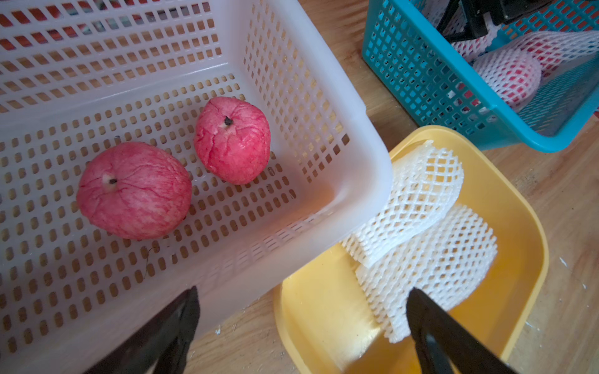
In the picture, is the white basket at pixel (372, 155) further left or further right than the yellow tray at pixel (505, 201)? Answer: left
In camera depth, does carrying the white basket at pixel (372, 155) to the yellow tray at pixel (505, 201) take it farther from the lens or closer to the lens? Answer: farther
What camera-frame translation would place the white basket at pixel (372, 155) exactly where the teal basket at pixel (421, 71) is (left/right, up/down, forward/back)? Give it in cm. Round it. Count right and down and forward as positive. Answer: (9, -10, 9)
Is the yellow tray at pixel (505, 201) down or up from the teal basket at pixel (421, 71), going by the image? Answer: down
